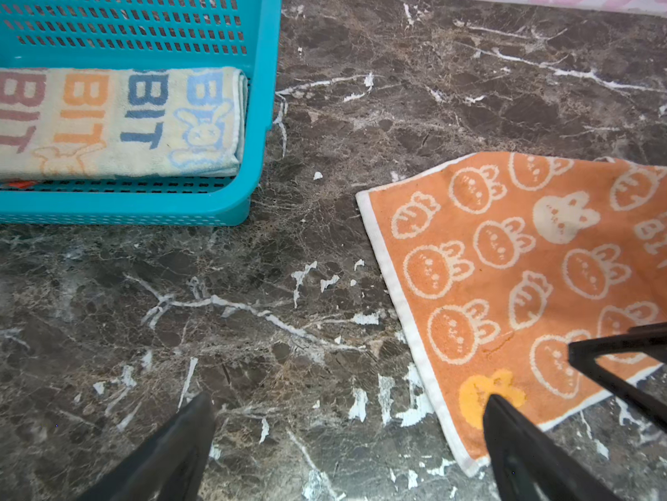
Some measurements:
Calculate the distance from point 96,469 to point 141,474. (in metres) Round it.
About 0.24 meters
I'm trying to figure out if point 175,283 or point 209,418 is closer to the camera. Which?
Point 209,418
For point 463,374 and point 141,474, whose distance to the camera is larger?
Point 463,374
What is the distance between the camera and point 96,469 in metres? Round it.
About 0.23 meters
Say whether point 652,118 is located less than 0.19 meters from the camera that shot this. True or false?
False
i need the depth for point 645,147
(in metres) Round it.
About 0.33 meters
